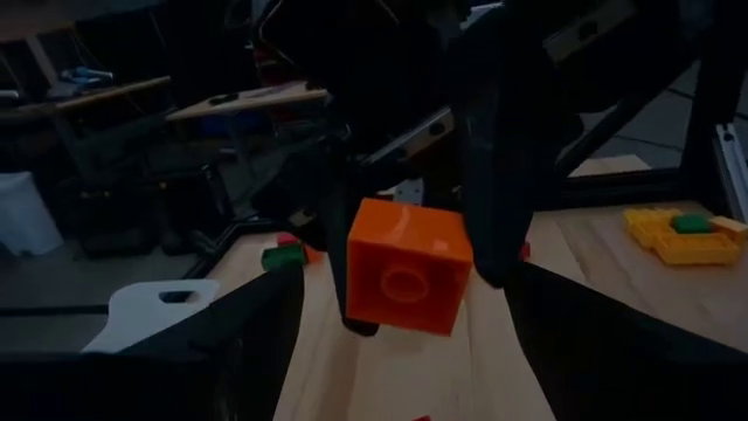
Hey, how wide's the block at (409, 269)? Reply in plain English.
The block at (409, 269) is approximately 3 centimeters in width.

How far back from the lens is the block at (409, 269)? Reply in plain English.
The range from the camera to the block at (409, 269) is 10 centimeters.

